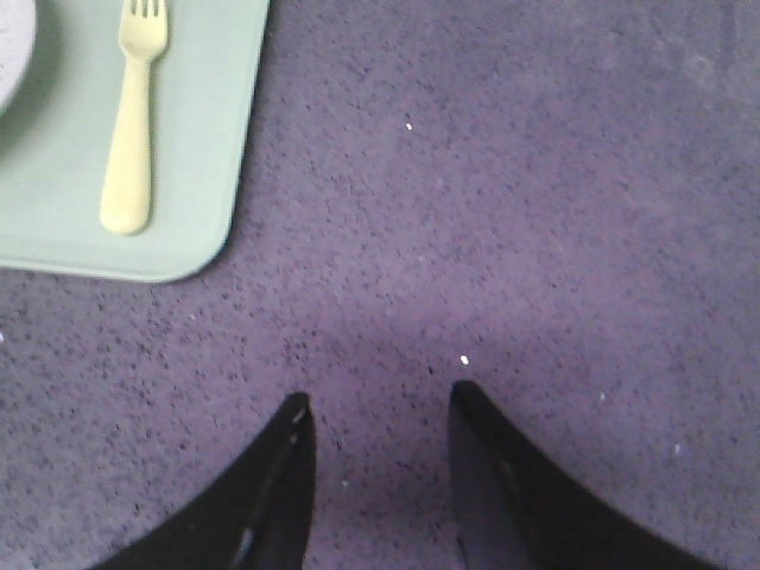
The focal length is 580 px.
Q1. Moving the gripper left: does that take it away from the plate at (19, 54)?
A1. nope

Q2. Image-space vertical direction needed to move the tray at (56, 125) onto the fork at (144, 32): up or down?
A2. up

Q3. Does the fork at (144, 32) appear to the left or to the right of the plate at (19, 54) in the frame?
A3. right

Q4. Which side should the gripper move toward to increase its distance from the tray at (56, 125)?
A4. right

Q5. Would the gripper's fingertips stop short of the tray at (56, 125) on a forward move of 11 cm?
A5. yep

